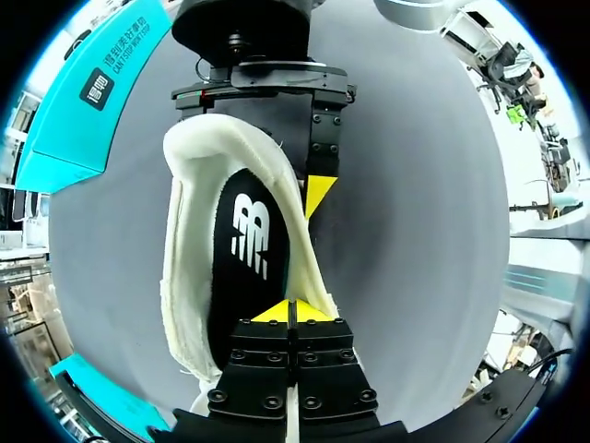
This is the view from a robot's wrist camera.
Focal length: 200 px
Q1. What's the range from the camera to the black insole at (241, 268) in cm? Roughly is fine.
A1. It's 14 cm away.

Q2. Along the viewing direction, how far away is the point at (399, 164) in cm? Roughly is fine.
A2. 18 cm, roughly.

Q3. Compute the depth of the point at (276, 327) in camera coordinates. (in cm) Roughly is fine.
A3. I'd say 8 cm.

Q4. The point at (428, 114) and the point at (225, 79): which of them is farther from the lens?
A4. The point at (428, 114) is further.

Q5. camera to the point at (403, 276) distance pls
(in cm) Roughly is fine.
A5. I'd estimate 18 cm.

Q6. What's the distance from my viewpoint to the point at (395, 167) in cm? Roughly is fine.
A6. 18 cm or so.

